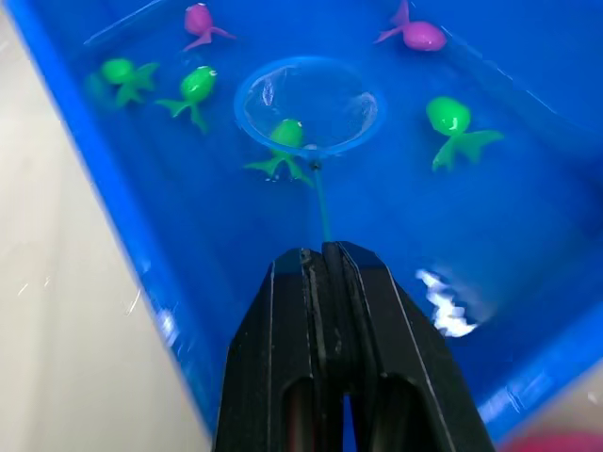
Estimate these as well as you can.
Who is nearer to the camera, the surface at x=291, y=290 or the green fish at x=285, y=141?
The surface at x=291, y=290, it seems.

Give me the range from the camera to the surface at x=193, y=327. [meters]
Close to 0.092 m.

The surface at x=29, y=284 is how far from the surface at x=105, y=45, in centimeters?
Roughly 15.2 cm.

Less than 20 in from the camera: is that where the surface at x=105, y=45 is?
Yes

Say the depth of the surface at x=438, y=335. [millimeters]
I'd say 61 mm.

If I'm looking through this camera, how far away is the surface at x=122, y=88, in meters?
It's 0.211 m away.

